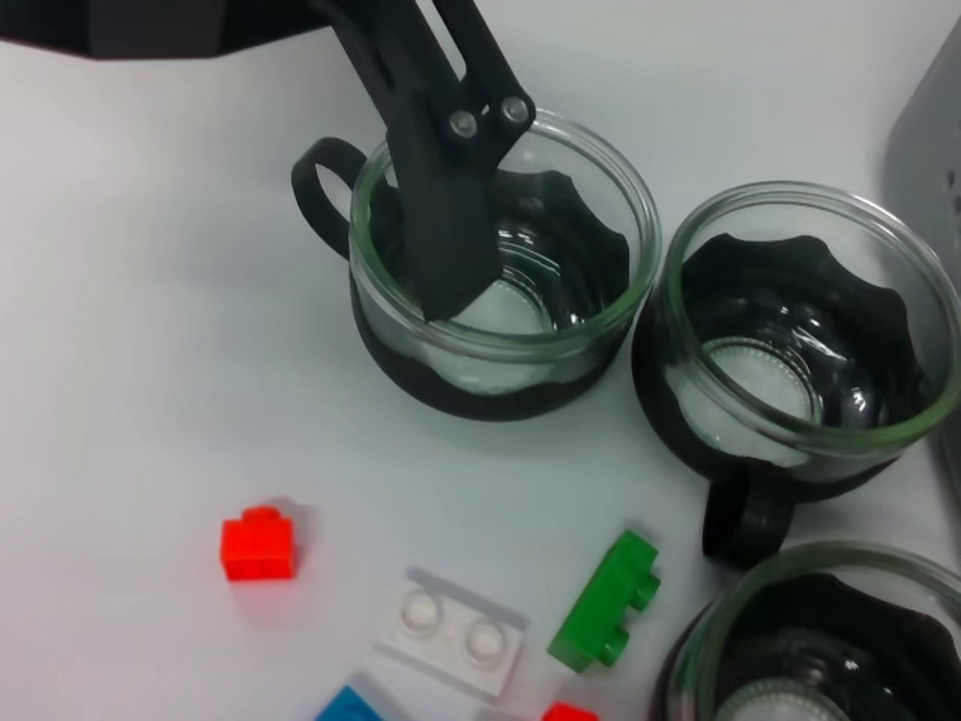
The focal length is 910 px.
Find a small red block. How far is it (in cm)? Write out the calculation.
Location: (256, 541)
Endpoints: (221, 543), (293, 543)
Span in pixels = 293 - 221 = 72 px
Real span: about 1.6 cm
Depth = focal length * real span / span in pixels = 910 * 1.6 / 72 = 20.2 cm
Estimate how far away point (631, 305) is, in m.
0.214
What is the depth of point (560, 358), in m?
0.208
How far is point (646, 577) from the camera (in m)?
0.214
